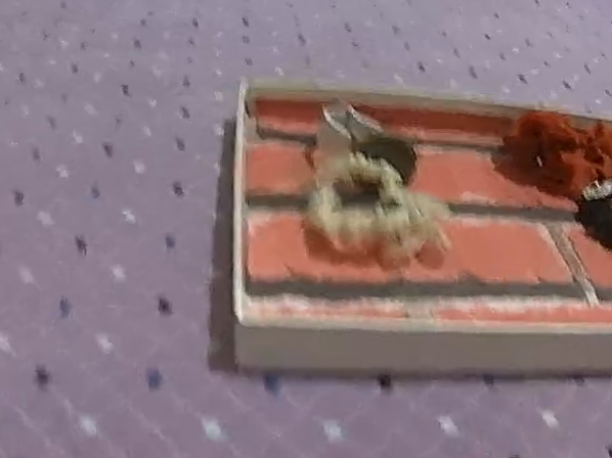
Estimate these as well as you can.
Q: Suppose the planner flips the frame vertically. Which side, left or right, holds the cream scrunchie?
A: Right.
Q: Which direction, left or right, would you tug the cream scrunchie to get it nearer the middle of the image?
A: Left.
